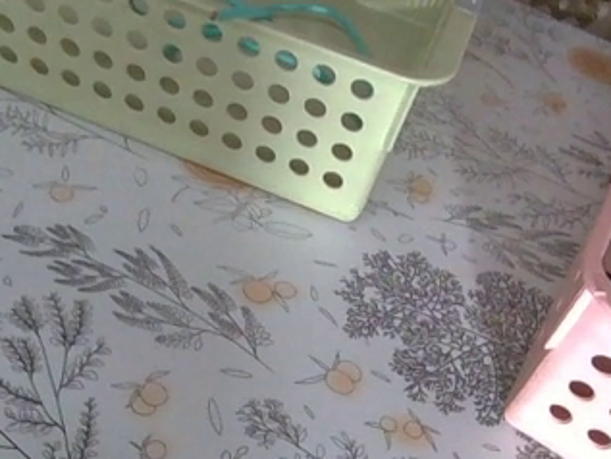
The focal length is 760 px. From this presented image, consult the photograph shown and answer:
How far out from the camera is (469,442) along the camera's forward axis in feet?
0.866

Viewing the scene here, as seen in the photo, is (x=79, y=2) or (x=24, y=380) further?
(x=79, y=2)

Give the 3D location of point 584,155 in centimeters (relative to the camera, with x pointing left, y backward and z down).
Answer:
(-15.0, -40.5, -4.0)

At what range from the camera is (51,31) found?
0.301 metres

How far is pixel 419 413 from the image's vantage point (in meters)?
0.268

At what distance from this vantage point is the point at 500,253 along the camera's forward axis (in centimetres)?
33.5

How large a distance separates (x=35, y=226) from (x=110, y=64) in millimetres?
73

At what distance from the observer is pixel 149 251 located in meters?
0.291

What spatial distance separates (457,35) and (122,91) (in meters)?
0.137

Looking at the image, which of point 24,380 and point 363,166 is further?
point 363,166

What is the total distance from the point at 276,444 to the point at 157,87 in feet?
0.487

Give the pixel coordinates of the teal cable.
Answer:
(251, 12)

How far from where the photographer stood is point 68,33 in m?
0.298

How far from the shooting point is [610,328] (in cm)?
21.8

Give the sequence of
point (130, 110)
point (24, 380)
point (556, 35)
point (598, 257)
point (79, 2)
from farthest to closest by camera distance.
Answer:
point (556, 35) > point (130, 110) > point (79, 2) > point (24, 380) > point (598, 257)

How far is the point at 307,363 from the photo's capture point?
271 mm

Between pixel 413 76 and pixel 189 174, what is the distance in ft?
0.368

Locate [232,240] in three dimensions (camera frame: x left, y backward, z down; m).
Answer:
(0.030, -0.305, 0.004)
